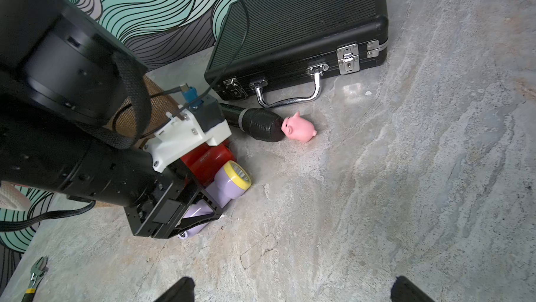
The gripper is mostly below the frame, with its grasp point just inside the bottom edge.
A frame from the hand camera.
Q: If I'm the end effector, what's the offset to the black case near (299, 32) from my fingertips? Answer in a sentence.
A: The gripper-frame move from the fingertips to the black case is 14 millimetres to the right, 133 millimetres up and 295 millimetres forward.
